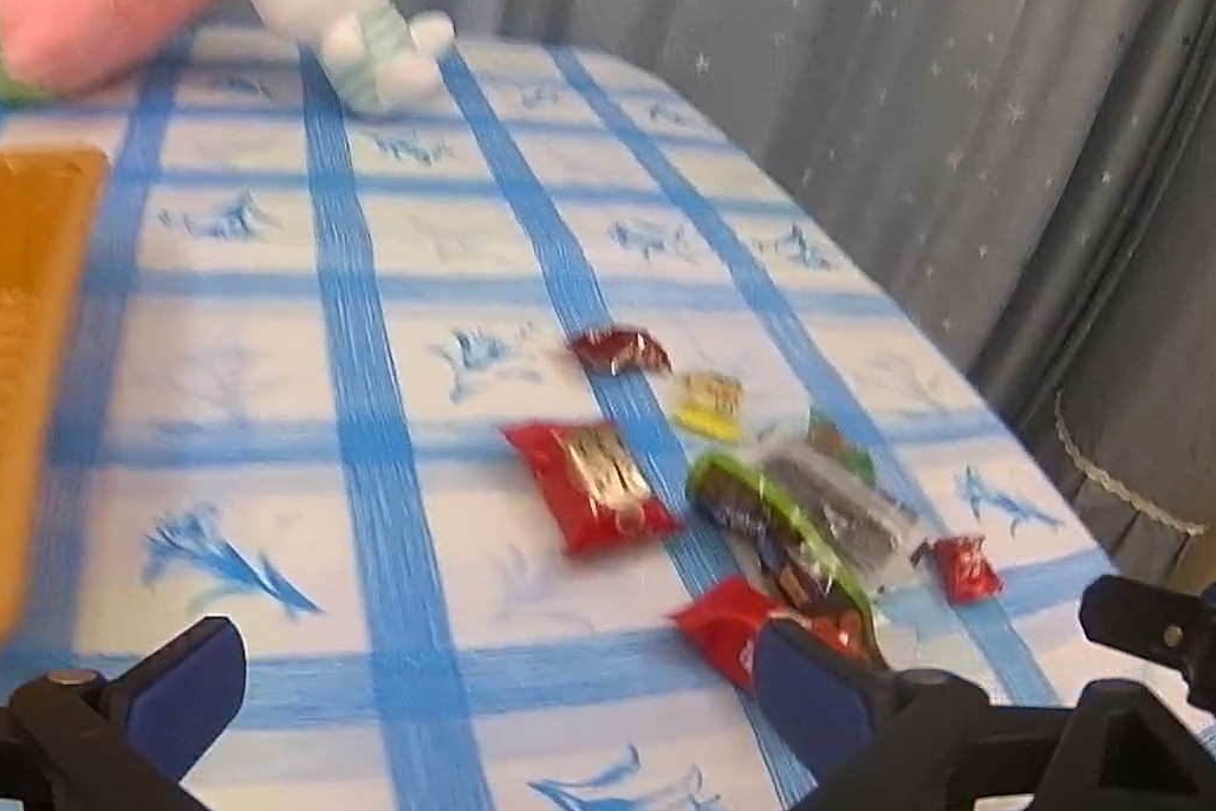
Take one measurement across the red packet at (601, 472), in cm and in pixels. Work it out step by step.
True span ≈ 3.7 cm
Endpoints: (544, 503), (633, 456)
Span in the image = √((633 − 544)² + (503 − 456)²) = 101 px
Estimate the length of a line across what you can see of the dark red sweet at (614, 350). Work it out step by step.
True span ≈ 4.5 cm
Endpoints: (571, 352), (665, 349)
Span in the image = √((665 − 571)² + (352 − 349)²) = 94 px
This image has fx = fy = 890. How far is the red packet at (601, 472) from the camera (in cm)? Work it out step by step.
Distance = focal length × true span ÷ span in the image = 890 × 3.7 ÷ 101 = 32.6 cm
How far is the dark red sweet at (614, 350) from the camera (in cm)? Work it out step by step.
Distance = focal length × true span ÷ span in the image = 890 × 4.5 ÷ 94 = 42.6 cm
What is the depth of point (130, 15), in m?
0.51
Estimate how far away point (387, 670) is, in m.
0.26
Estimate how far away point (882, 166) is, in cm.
110.9
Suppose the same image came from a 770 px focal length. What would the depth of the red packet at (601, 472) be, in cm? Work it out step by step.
Distance = focal length × true span ÷ span in the image = 770 × 3.7 ÷ 101 = 28.2 cm
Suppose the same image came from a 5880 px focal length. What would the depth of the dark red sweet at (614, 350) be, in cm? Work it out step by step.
Distance = focal length × true span ÷ span in the image = 5880 × 4.5 ÷ 94 = 281.5 cm
